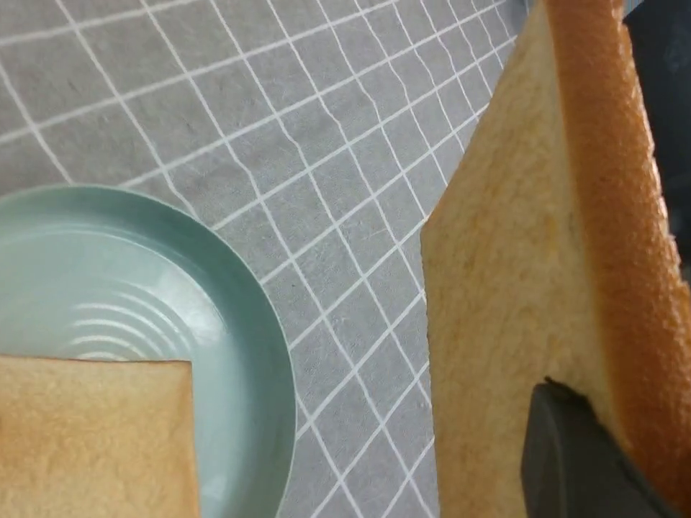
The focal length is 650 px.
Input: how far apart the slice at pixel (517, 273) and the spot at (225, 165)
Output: 0.268 m.
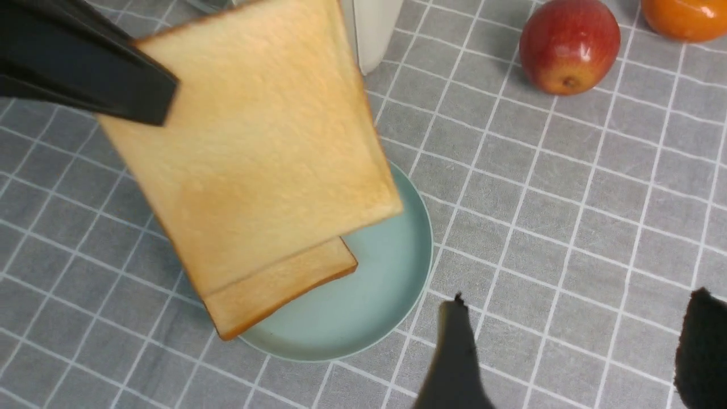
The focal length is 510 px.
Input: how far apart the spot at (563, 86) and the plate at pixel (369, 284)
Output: 0.236 m.
